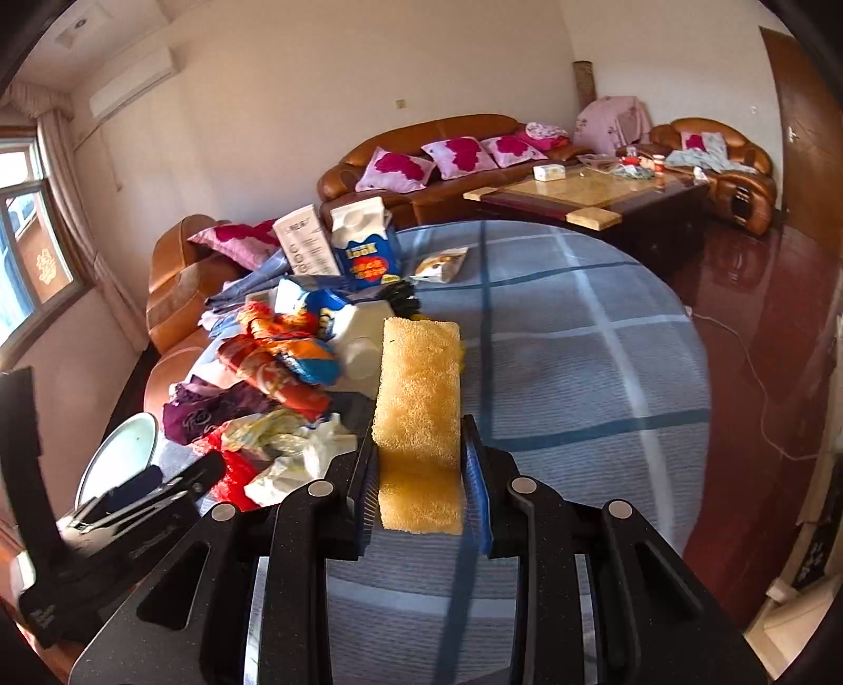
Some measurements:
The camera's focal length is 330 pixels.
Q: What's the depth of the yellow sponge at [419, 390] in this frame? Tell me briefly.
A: In this image, the depth of the yellow sponge at [419, 390] is roughly 11.1 centimetres.
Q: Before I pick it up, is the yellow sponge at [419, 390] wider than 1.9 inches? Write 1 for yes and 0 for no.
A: 0
